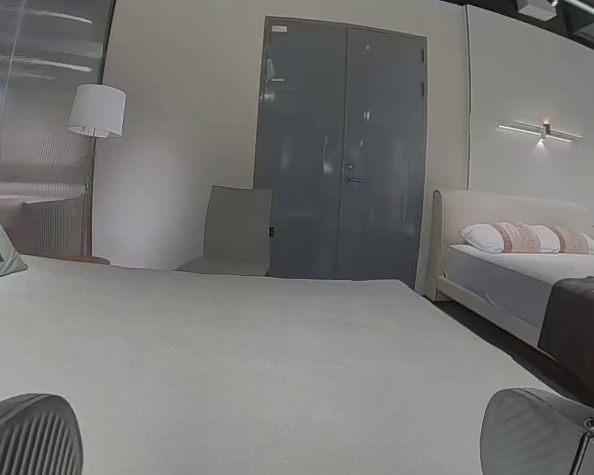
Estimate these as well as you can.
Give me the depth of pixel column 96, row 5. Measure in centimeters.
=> 229.5
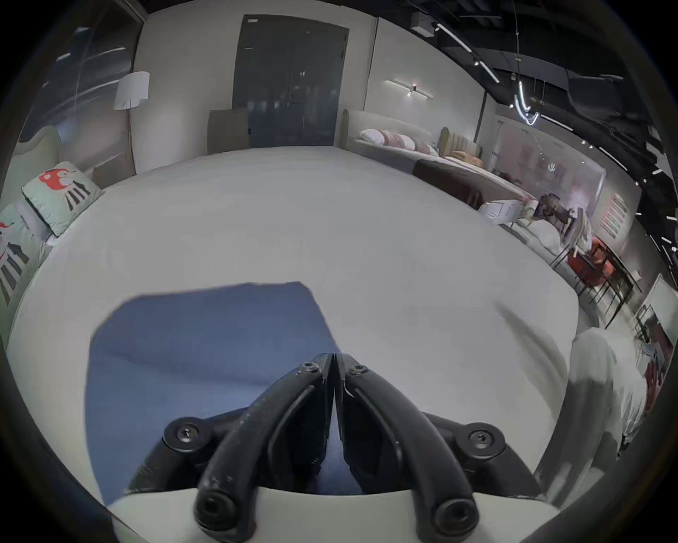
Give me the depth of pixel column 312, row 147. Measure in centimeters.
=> 107.9
